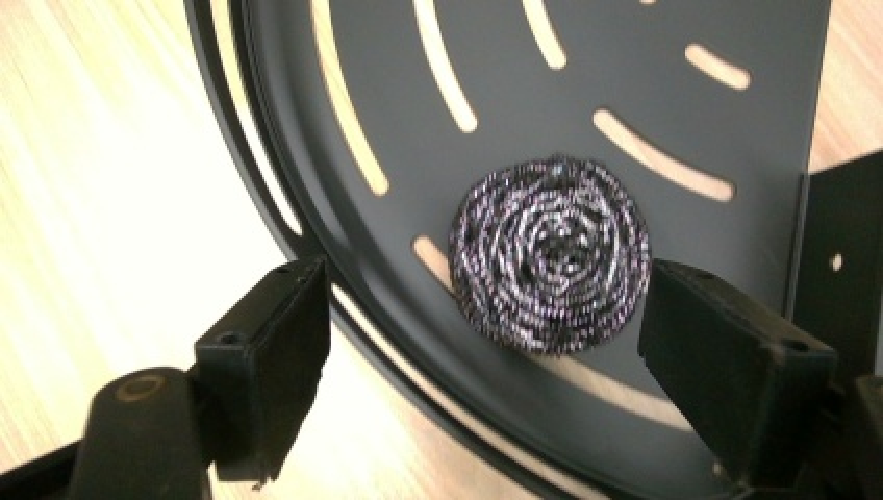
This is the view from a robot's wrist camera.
Input: If the robot picked up the round steel wool scourer, which horizontal direction would it need to carry it to reach the dark quarter-round corner rack near <415, 94>?
Output: left
Input: Is the round steel wool scourer less than 0.1 m in width?
Output: yes
Input: On the screen, to get to the round steel wool scourer, which vertical direction does the dark quarter-round corner rack near <415, 94> need to take?
Output: down
